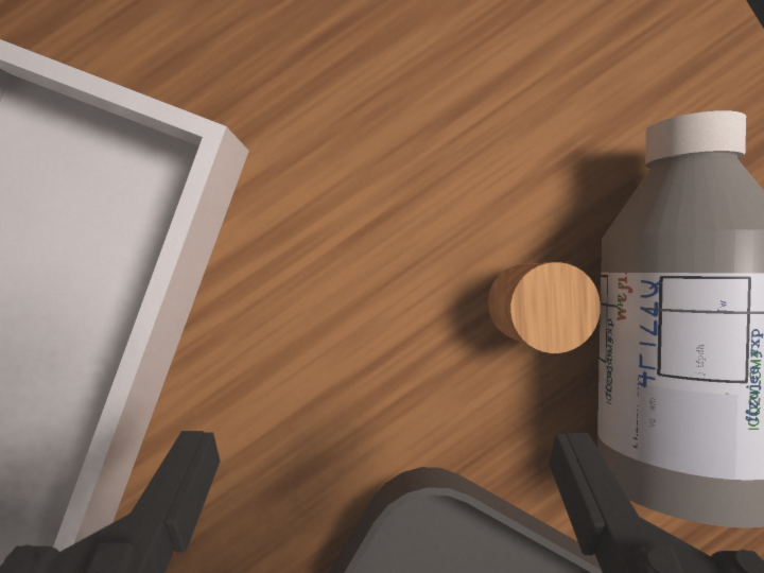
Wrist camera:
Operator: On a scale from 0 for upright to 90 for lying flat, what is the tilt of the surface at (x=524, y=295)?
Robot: 90°
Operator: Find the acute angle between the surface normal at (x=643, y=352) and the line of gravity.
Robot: 60°
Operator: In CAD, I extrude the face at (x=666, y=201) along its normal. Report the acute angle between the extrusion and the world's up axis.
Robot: 60°
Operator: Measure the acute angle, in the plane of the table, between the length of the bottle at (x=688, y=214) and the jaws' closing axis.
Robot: 90°
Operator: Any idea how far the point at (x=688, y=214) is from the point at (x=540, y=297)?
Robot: 5 cm
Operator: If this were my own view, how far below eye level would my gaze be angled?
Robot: 87°
